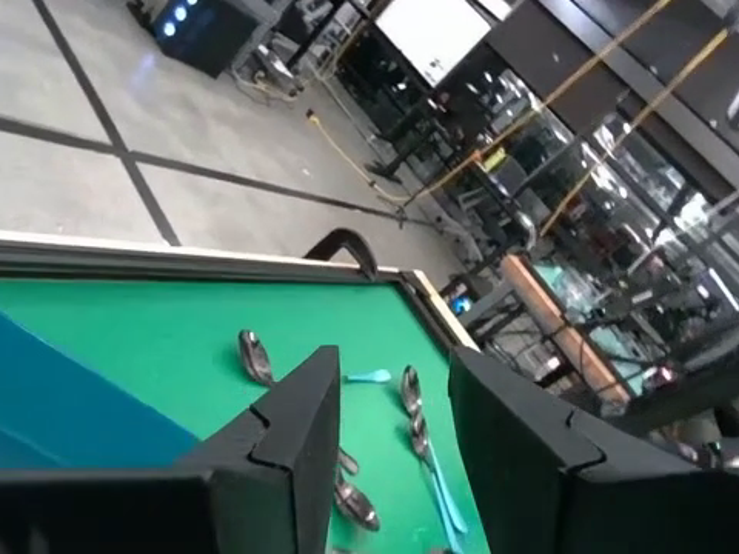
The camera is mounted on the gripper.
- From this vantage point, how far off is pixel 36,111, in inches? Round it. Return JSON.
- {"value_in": 67}
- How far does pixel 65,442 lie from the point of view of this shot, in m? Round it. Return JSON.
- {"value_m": 0.27}
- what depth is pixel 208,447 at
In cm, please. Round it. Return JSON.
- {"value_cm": 6}
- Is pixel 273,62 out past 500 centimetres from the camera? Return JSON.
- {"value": false}
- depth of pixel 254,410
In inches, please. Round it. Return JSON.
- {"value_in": 3}
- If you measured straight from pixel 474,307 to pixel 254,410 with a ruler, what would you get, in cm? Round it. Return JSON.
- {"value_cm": 218}
